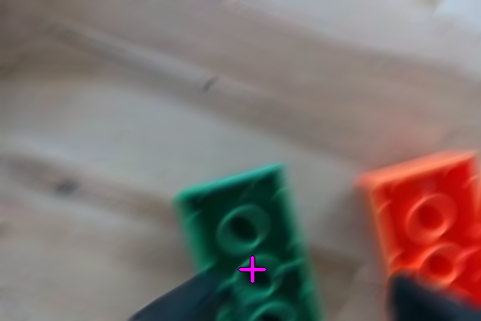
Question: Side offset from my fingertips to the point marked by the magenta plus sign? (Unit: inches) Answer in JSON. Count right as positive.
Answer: {"right_in": -0.7}

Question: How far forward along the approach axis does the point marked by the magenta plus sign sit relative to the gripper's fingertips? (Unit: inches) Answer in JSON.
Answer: {"result_in": 0.8}

